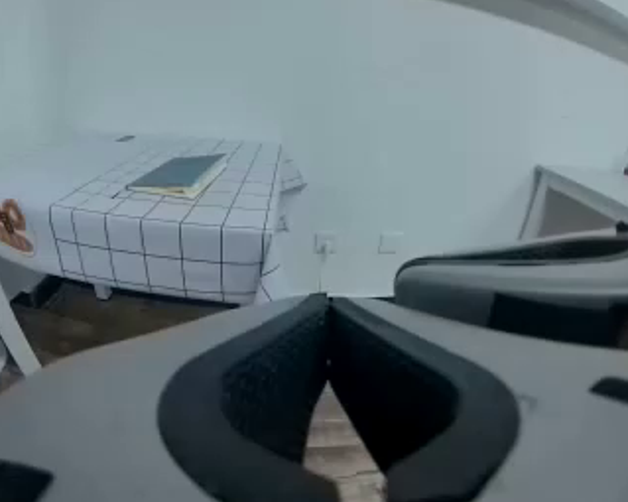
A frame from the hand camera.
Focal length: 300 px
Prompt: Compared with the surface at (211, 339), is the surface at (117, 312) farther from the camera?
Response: yes

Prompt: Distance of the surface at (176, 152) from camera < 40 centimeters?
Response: no

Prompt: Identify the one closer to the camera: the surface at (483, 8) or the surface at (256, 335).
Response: surface at (256, 335)

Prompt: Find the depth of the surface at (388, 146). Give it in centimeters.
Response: 100.2

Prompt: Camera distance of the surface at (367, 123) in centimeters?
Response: 94.8

